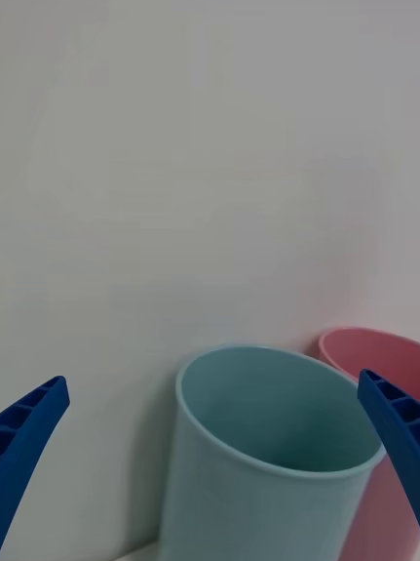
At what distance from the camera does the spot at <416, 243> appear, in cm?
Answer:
Estimated at 48.6 cm.
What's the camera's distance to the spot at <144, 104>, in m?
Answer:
Somewhere near 0.259 m.
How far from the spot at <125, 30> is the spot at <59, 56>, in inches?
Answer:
Around 1.8 in.
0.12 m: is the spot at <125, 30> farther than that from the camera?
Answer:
Yes
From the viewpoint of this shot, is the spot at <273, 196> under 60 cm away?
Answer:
Yes
